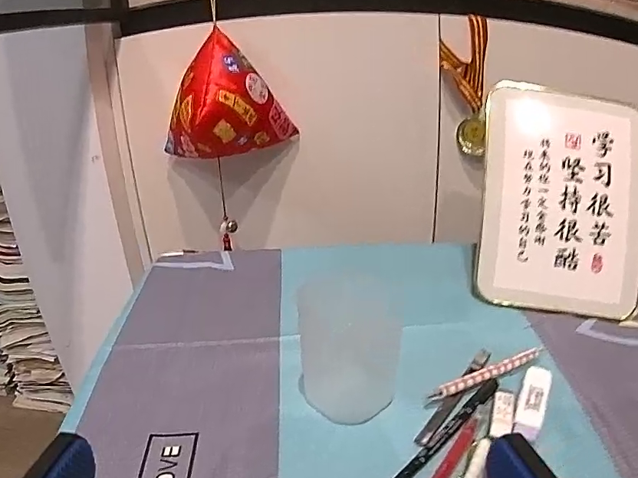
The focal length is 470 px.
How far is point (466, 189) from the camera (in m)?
0.758
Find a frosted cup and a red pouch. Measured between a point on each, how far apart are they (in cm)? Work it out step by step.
Frosted cup: at (342, 375), depth ≈ 32.5 cm
Red pouch: at (227, 112), depth ≈ 57.9 cm
Gap across the image ≈ 32.6 cm
Depth gap = 57.9 - 32.5 = 25.4 cm
Straight-line distance = √(gap across the image² + depth gap²) = √(32.6² + 25.4²) = 41.3 cm
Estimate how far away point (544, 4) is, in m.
0.588
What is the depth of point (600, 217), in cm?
42.1
